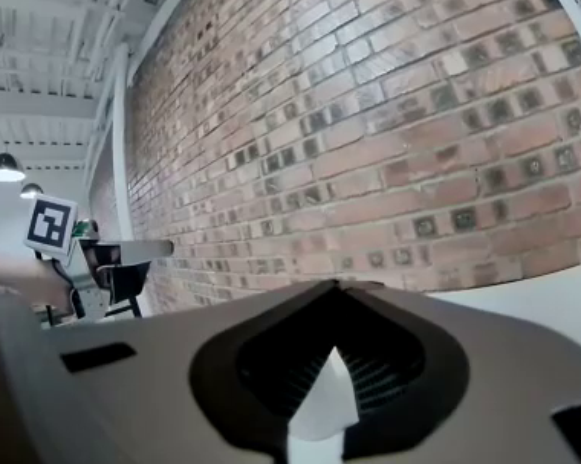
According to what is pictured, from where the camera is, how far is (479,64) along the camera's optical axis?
0.856 ft

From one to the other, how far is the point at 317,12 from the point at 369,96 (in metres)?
0.314

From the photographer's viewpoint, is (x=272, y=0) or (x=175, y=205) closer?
(x=272, y=0)

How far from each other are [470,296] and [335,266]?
320 millimetres

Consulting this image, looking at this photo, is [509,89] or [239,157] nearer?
[509,89]

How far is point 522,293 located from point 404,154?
1.164 ft

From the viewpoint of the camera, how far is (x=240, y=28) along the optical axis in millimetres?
638

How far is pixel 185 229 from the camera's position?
114.4 cm

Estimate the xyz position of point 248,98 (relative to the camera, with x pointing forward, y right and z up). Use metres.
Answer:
(0.673, -0.153, 0.424)

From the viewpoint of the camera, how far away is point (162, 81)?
3.736 feet

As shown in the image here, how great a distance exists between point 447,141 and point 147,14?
255.2 cm

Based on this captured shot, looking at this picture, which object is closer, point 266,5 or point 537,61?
point 537,61

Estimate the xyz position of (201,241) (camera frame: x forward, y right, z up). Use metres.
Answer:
(1.052, -0.398, -0.053)

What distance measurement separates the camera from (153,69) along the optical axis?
124.6cm

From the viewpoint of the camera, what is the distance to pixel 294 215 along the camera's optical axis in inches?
25.57

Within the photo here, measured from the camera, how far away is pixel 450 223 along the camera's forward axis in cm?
39.2

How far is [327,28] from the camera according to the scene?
1.428ft

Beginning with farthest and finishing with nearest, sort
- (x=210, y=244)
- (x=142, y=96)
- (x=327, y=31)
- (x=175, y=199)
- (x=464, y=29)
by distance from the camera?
(x=142, y=96) → (x=175, y=199) → (x=210, y=244) → (x=327, y=31) → (x=464, y=29)

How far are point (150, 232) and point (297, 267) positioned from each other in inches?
53.05

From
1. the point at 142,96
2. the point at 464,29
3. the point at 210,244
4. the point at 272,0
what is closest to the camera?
the point at 464,29

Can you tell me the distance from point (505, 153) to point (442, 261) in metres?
0.250

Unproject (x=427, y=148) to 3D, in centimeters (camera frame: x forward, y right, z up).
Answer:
(38.0, 26.8, 15.4)

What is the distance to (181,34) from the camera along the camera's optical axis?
37.26 inches
